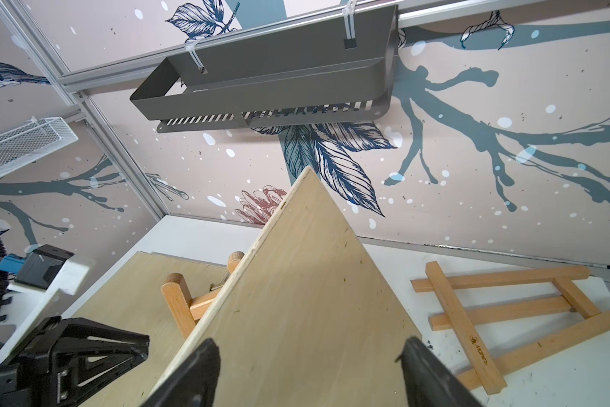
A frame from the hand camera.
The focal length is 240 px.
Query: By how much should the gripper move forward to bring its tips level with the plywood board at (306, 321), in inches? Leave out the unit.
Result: 2.9
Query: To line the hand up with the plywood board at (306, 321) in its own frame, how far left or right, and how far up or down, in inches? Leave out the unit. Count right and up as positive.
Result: [-0.2, -2.8]
